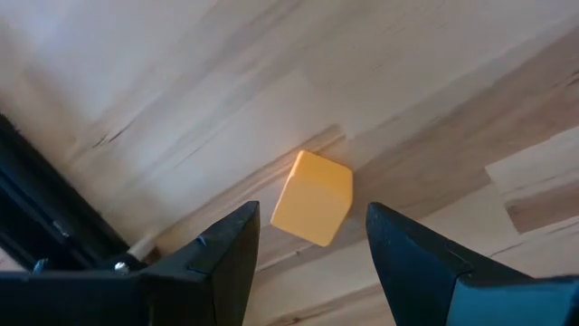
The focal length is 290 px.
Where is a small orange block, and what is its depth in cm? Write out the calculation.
Location: (314, 203)
Edges: (300, 236), (332, 162)
Apparent span = sqrt((332 - 300)^2 + (236 - 162)^2) = 81 px
Real span: about 3.7 cm
Depth = focal length * real span / apparent span = 290 * 3.7 / 81 = 13.2 cm
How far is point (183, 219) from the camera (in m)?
0.179
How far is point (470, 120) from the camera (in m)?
0.125
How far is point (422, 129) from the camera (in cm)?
13.0
